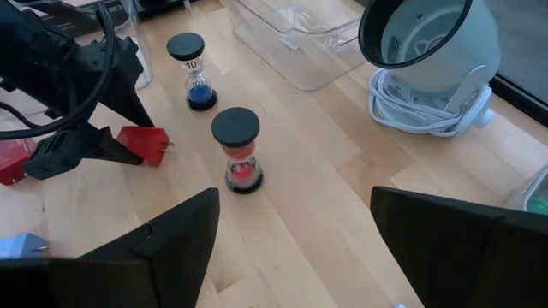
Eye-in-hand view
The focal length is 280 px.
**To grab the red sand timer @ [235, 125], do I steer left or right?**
left

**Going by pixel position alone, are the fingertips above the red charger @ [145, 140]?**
no

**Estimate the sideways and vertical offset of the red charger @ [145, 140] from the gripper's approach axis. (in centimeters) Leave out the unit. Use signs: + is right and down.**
(-17, 5)

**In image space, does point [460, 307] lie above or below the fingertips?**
below

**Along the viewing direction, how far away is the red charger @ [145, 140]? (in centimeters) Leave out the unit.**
35

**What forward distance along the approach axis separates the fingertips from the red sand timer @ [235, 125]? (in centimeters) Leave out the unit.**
16

